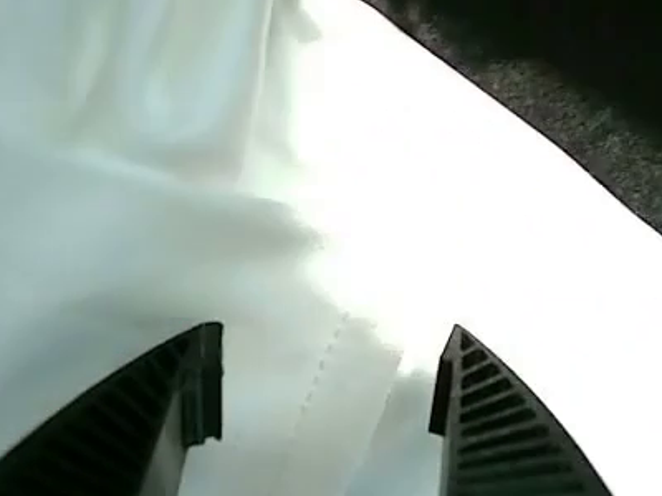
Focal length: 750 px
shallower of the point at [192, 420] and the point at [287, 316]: the point at [192, 420]
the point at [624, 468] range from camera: 0.155m
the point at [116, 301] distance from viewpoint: 0.149m
